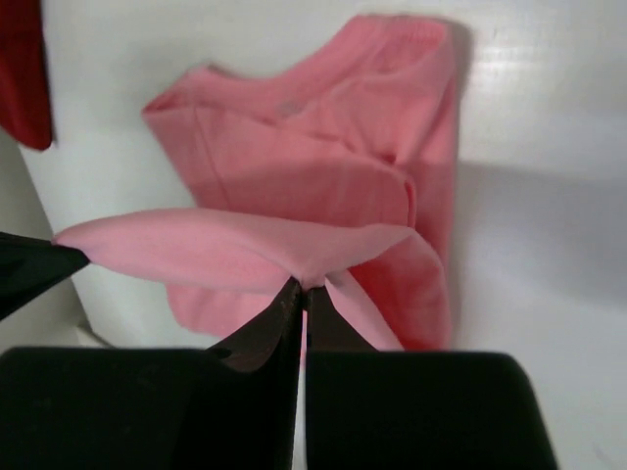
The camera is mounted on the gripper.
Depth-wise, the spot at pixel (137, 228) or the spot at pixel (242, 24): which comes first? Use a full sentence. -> Of the spot at pixel (242, 24) and the spot at pixel (137, 228), the one nearer the lens is the spot at pixel (137, 228).
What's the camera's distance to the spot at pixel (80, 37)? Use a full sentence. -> Relative to the camera, the spot at pixel (80, 37) sits at a depth of 358 millimeters.
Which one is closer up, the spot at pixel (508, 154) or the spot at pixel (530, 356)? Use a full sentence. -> Of the spot at pixel (508, 154) and the spot at pixel (530, 356), the shallower in depth is the spot at pixel (508, 154).
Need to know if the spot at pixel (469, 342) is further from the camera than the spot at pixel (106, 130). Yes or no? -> no
